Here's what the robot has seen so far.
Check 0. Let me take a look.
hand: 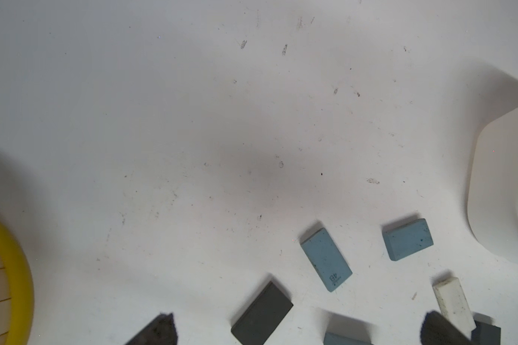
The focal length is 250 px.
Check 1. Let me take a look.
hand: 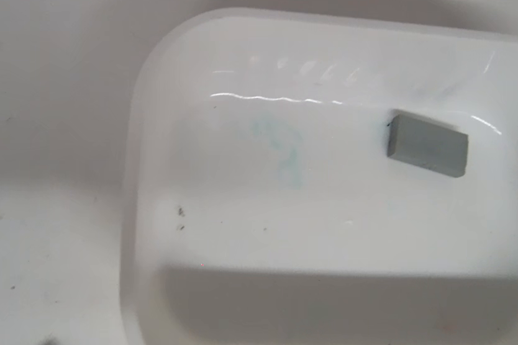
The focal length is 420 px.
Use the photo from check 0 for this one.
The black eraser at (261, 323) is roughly 1.1 in across.
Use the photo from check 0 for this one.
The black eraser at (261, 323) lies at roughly 7.6 in from the camera.
